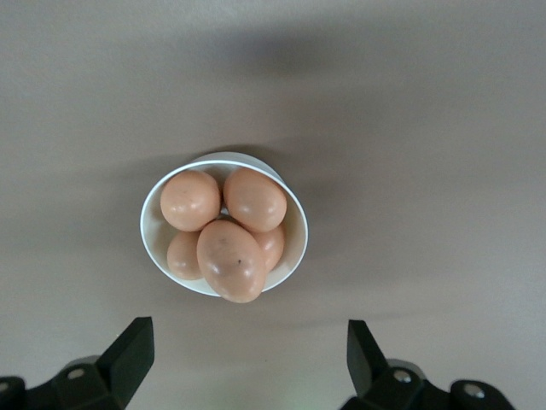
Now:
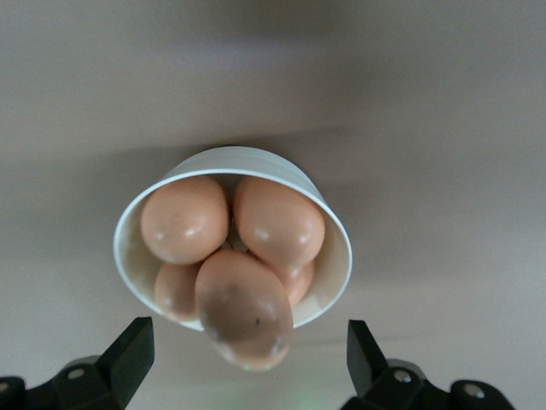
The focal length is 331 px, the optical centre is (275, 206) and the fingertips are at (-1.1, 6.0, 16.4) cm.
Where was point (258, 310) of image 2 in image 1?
[240, 254]
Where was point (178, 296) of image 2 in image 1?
[184, 259]
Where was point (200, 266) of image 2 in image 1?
[200, 232]
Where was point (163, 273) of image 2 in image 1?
[173, 244]
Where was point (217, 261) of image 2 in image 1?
[212, 226]
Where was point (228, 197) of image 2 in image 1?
[219, 187]
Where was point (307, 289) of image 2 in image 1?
[279, 255]
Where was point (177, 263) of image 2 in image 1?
[184, 229]
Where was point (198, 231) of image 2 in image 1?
[199, 205]
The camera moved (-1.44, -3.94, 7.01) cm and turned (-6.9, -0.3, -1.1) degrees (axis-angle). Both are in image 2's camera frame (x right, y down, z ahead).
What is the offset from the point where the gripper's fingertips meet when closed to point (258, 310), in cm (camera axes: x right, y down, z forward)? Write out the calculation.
Match in image 1: (240, 254)
Lens distortion: small
With the camera's turn undone = (240, 254) rotated by (6.9, 0.3, 1.1) degrees = (242, 213)
Disparity in y = 213 - 310 = -97 px
Pixels from centre = 213 - 206 = 7 px
Depth = (focal length * move down - pixels from centre * move ahead) / disparity = (331 * (-3.94) - 7 * 7.01) / (-97) = (-1304.14 - 49.07) / (-97) = -1353.21 / (-97) = 14.0 cm
Right of the camera = (x - centre x) * depth / focal length = (258 - 275) * 14.0 / 331 = -0.7 cm
Down from the camera = (y - centre y) * depth / focal length = (310 - 206) * 14.0 / 331 = 4.4 cm
From the fingertips = (right, down, depth) - fingertips = (-0.7, 4.4, 14.0) - (-1.1, 6.0, 16.4) = (0.4, -1.6, -2.4) cm
Between the fingers? no
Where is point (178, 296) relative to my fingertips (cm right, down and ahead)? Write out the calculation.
Match in image 1: (184, 259)
Lens distortion: small
With the camera's turn undone = (184, 259) rotated by (6.9, 0.3, 1.1) degrees = (186, 217)
Disparity in y = 217 - 296 = -79 px
Pixels from centre = 217 - 206 = 11 px
Depth = (focal length * move down - pixels from centre * move ahead) / disparity = (331 * (-3.94) - 11 * 7.01) / (-79) = (-1304.14 - 77.11) / (-79) = -1381.25 / (-79) = 17.5 cm
Right of the camera = (x - centre x) * depth / focal length = (178 - 275) * 17.5 / 331 = -5.1 cm
Down from the camera = (y - centre y) * depth / focal length = (296 - 206) * 17.5 / 331 = 4.8 cm
From the fingertips = (right, down, depth) - fingertips = (-5.1, 4.8, 17.5) - (-1.1, 6.0, 16.4) = (-4.0, -1.2, 1.1) cm
Between the fingers? maybe
